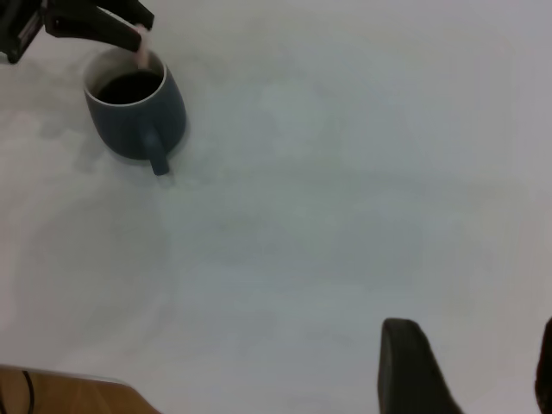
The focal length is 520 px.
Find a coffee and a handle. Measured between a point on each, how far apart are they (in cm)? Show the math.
Coffee: at (131, 88), depth ≈ 55.6 cm
Handle: at (150, 138), depth ≈ 51.6 cm
Offset in the image plane ≈ 6.5 cm
Depth offset = 55.6 − 51.6 = 4.0 cm
Straight-line distance = √(offset in the image plane² + depth offset²) = √(6.5² + 4.0²) = 7.6 cm
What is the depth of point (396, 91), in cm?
61.9
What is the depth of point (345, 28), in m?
0.671
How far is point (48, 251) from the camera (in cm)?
51.8
